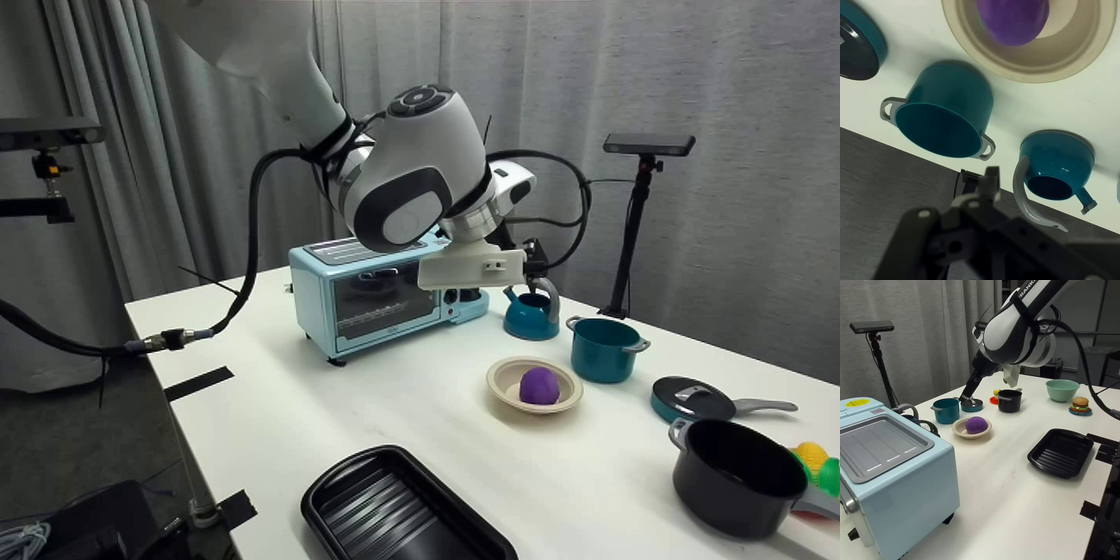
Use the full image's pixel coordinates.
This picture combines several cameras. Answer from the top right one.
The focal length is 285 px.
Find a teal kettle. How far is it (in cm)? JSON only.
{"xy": [1057, 159], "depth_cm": 40.7}
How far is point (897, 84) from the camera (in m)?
0.425
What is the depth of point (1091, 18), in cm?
25.3
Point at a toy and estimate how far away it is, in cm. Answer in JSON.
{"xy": [1015, 21], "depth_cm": 21.9}
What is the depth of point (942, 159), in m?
0.592
